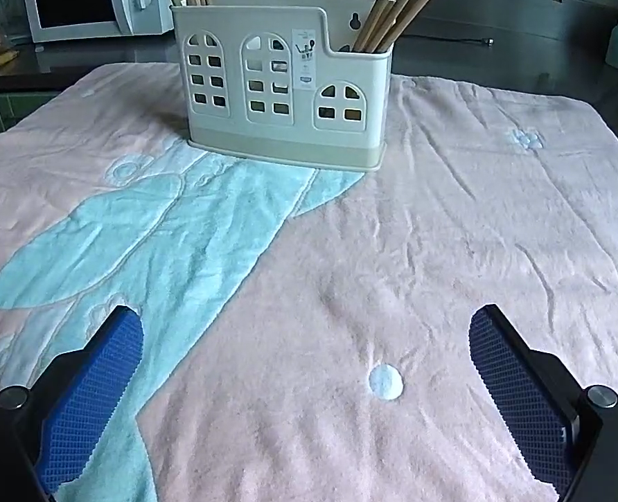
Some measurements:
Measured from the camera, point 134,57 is 0.700 m away.
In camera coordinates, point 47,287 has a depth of 0.269 m.
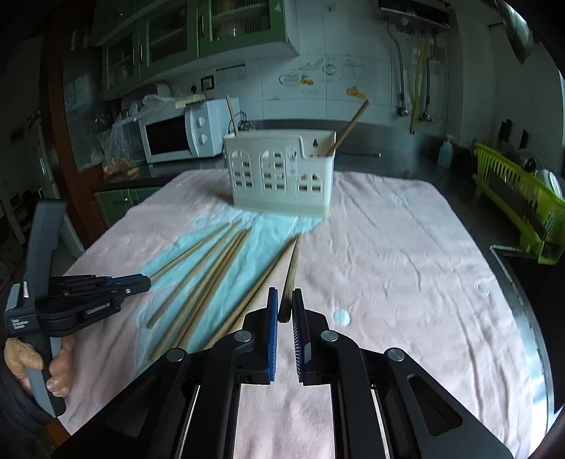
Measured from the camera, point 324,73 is 0.813 m away.
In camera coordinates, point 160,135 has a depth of 0.815 m.
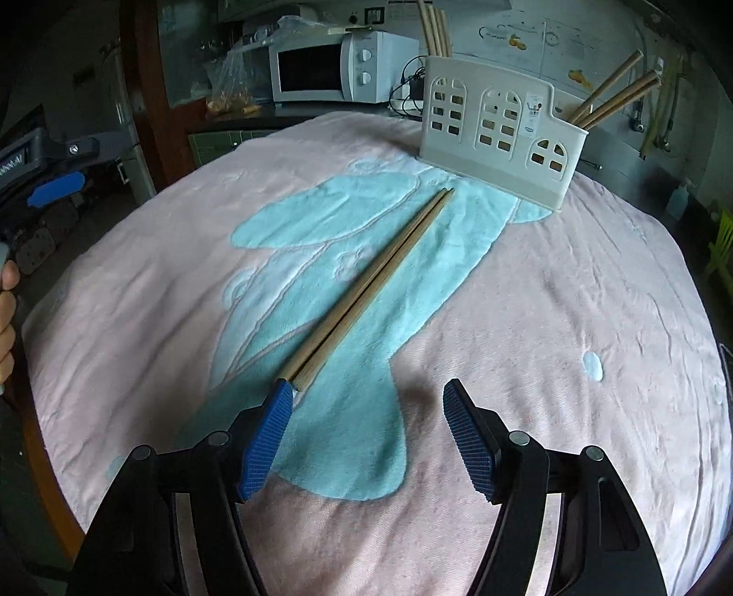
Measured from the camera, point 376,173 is 0.284 m away.
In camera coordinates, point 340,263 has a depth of 0.191 m.
